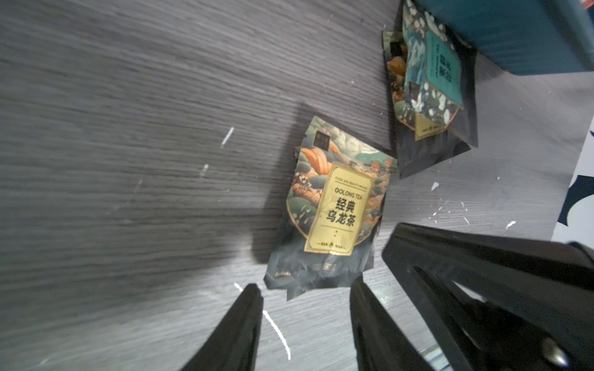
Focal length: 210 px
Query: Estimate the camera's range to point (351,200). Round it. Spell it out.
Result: Five inches
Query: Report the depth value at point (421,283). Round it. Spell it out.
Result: Four inches
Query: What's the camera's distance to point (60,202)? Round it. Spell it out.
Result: Three inches
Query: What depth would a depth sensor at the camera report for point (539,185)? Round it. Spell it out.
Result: Thirteen inches
